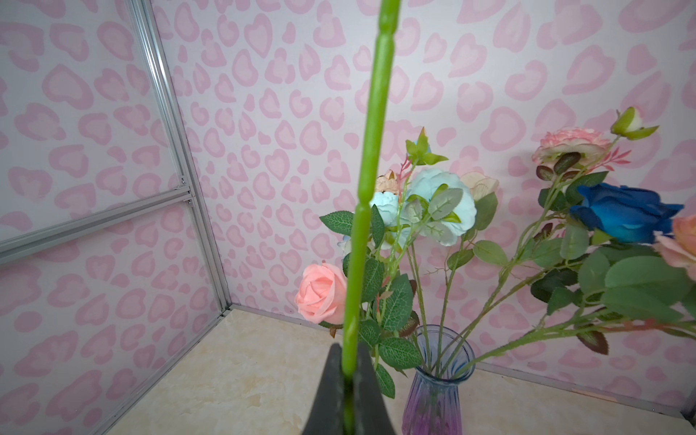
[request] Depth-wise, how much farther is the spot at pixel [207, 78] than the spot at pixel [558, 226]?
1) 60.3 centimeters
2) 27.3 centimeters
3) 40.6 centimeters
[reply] 2
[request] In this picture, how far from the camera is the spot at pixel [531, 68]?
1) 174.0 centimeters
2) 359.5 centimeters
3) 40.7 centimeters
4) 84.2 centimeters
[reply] 3
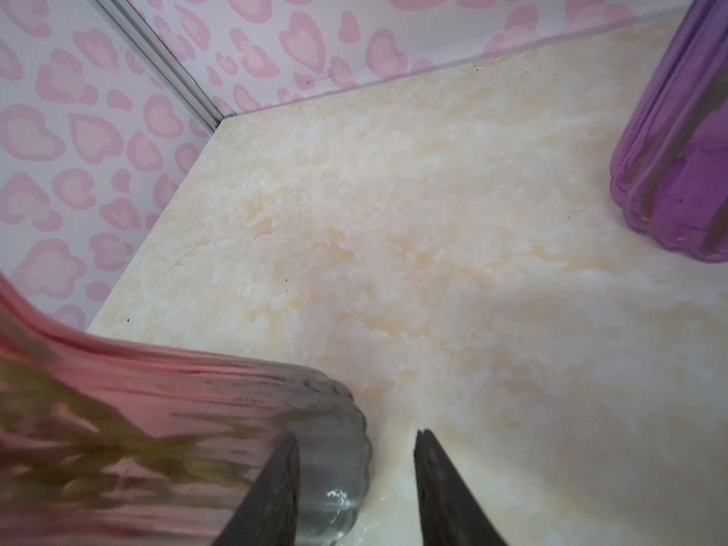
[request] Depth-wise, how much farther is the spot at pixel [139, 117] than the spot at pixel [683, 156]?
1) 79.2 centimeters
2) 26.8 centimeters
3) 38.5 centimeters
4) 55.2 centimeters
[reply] 3
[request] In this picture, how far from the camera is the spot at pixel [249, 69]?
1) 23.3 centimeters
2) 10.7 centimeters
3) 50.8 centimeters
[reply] 3
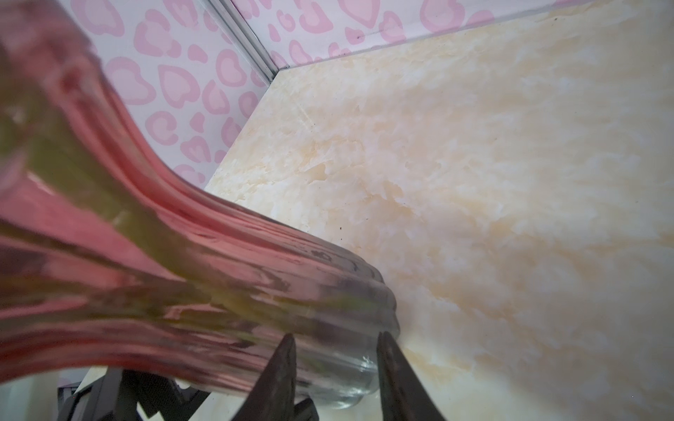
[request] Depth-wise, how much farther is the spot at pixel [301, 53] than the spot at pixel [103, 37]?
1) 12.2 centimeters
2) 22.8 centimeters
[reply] 1
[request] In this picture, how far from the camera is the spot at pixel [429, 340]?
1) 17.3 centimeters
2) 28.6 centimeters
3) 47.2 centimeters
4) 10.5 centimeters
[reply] 1
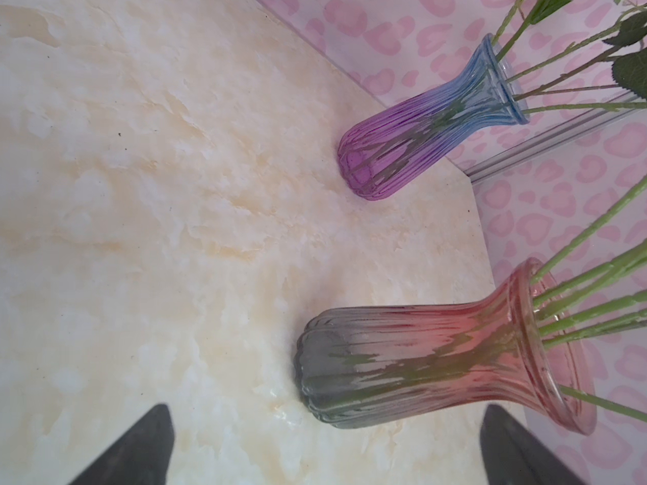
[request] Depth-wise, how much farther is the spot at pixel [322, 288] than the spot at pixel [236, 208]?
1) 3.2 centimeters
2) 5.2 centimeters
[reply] 2
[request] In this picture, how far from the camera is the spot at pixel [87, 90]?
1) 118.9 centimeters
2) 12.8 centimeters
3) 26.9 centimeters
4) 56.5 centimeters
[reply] 3
